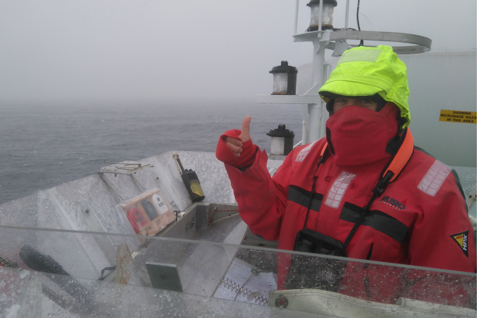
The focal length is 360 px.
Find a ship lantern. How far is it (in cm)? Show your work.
Location: (284, 79)
Edges: (284, 60), (284, 94)
Apparent size = 94 - 60 = 34 px
Actual size ≈ 28.7 cm
Distance from the camera = focal length * actual size / apparent size = 360 * 28.7 / 34 = 303.9 cm
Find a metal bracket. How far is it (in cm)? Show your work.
Location: (371, 36)
Edges: (293, 35), (431, 42)
Apparent size = sqrt((431 - 293)^2 + (42 - 35)^2) = 138 px
Actual size ≈ 103.5 cm
Distance from the camera = focal length * actual size / apparent size = 360 * 103.5 / 138 = 270.0 cm
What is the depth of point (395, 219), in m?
1.340
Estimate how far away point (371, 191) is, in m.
1.436
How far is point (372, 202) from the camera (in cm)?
140.4
